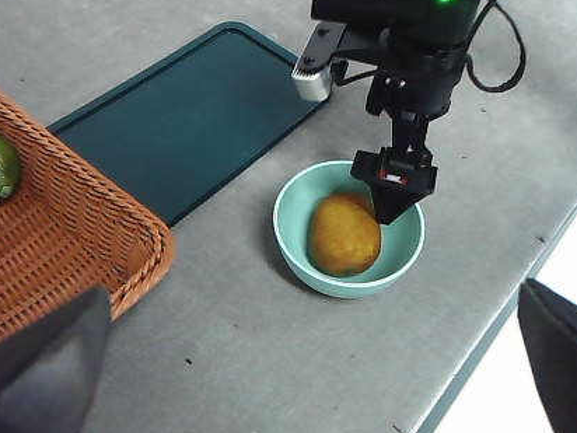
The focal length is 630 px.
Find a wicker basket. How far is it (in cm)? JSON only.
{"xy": [14, 265], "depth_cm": 50.1}
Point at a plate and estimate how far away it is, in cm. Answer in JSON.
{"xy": [188, 111], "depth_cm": 63.3}
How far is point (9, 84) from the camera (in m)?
0.638
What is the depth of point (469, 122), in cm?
66.0
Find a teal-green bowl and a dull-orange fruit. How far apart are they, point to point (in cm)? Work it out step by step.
Teal-green bowl: pixel (294, 247), depth ≈ 52.7 cm
Dull-orange fruit: pixel (345, 236), depth ≈ 50.5 cm
Difference across the image ≈ 4.3 cm
Depth difference = 52.7 − 50.5 = 2.2 cm
Distance = √(difference across the image² + depth difference²) = √(4.3² + 2.2²) = 4.8 cm
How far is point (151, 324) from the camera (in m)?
0.487
